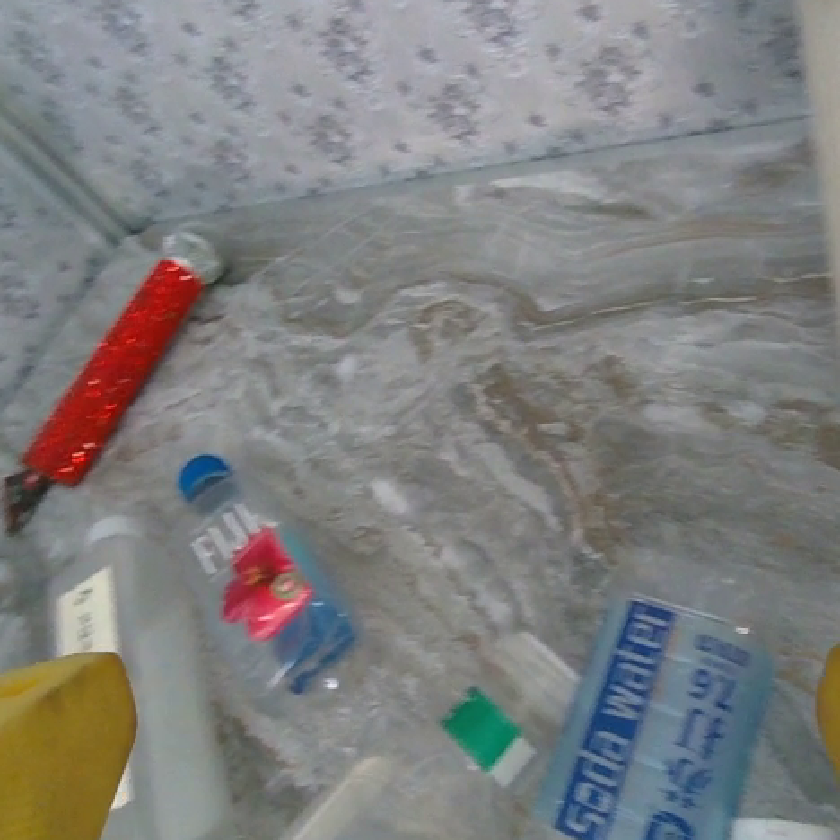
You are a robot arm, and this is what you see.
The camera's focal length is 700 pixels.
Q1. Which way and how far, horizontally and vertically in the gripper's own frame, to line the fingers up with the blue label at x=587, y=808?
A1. right by 35 mm and down by 124 mm

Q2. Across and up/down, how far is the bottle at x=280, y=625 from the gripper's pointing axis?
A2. left by 82 mm and down by 139 mm

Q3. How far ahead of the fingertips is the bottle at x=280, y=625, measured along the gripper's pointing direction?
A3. 168 mm

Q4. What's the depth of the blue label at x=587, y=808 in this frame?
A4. 210 mm

